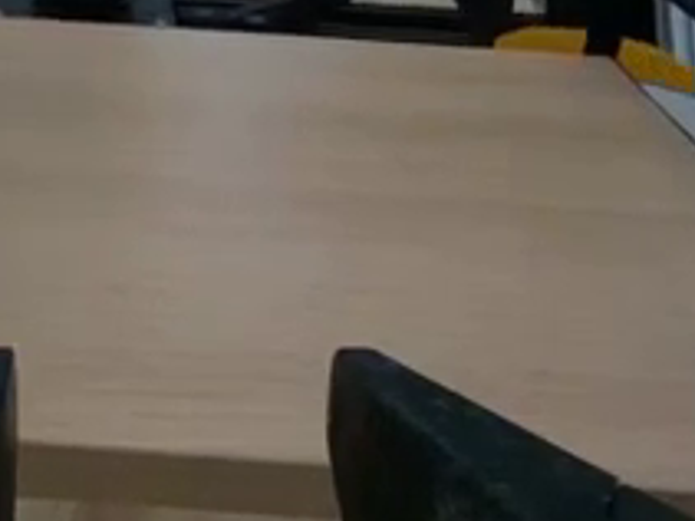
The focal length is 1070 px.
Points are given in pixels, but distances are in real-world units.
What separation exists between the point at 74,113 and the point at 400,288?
0.338ft

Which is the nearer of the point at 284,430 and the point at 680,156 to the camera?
the point at 284,430

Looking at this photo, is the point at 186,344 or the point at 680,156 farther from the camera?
the point at 680,156

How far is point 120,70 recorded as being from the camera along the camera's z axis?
11.81 inches

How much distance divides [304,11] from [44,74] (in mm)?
522

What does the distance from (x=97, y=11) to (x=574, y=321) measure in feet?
1.766

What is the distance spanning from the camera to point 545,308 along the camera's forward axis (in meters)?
0.228

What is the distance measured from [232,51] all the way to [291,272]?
4.95 inches

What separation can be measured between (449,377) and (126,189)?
0.086m

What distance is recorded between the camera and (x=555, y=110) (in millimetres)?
322

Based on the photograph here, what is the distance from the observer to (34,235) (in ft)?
0.708

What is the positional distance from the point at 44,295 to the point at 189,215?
4.5 cm

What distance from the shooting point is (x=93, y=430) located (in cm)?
16.8

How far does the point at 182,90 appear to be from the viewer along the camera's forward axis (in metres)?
0.295

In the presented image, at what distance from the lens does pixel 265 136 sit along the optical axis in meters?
0.277

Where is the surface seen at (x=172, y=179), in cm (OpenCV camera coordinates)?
(-4.1, -1.9, 24.8)

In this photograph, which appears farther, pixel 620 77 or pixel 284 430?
pixel 620 77

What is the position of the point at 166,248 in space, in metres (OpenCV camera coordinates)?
(-0.038, -0.002, 0.221)

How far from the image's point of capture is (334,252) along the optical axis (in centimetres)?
23.2

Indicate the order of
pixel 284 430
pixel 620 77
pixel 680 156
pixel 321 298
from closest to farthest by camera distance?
pixel 284 430 < pixel 321 298 < pixel 680 156 < pixel 620 77

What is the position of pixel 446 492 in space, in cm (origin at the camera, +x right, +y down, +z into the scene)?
(0.7, 1.7, 8.5)

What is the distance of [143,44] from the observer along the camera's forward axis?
32.1cm

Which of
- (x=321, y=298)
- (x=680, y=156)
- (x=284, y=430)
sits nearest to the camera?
(x=284, y=430)
